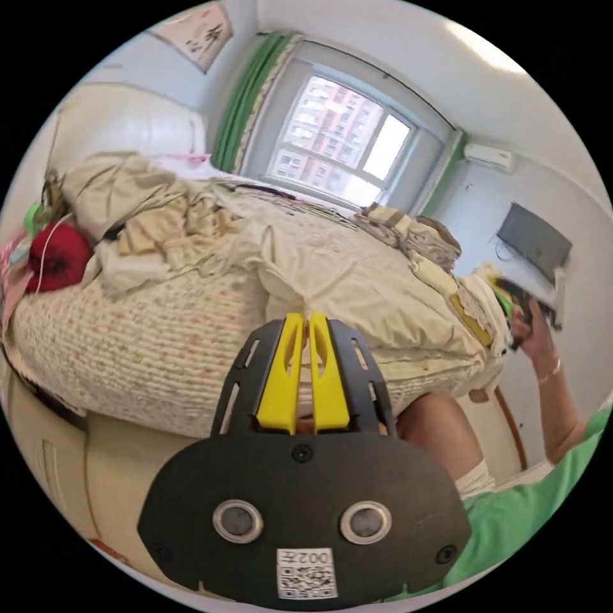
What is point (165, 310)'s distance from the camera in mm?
210

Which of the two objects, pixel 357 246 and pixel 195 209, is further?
pixel 357 246

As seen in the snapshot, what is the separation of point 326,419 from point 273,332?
56 mm

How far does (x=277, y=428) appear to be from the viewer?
0.199 ft

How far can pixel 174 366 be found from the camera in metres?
0.18

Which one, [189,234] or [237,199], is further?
[237,199]

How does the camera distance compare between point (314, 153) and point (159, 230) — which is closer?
point (159, 230)

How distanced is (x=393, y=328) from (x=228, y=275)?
0.30 meters

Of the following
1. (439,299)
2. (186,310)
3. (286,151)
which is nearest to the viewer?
(186,310)

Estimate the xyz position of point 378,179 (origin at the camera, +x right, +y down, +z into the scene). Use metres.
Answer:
(1.133, -2.177, 2.332)

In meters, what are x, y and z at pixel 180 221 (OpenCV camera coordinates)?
(-0.249, -0.177, 0.272)

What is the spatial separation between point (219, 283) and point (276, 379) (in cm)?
25.2

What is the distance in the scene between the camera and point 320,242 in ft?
2.10

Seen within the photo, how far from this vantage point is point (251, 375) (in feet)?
0.25

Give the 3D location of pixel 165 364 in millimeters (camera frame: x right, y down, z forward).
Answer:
(-179, 63, 179)

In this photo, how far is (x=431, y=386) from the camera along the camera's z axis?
35.6 cm

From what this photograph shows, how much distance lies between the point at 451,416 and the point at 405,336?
0.785 ft

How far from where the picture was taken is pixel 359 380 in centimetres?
7.6

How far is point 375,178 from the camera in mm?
2326

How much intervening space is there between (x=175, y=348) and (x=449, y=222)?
3.40 meters

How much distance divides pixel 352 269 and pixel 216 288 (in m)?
0.39

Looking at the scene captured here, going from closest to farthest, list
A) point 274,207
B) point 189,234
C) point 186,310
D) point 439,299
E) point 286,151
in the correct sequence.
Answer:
point 186,310, point 189,234, point 439,299, point 274,207, point 286,151

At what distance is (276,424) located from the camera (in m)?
0.06
